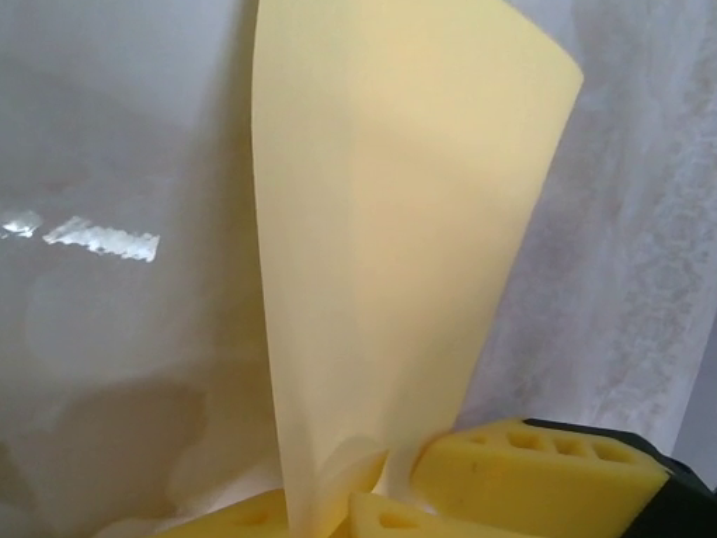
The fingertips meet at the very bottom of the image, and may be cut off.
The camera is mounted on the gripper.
In the wrist view, how should the gripper be shifted to sit in line with the yellow paper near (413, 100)? Give it in mm.
=> right 17, up 62
Along the gripper's forward direction, how far do the fingertips have left to the yellow paper? Give it in mm. Just the number.
=> 48
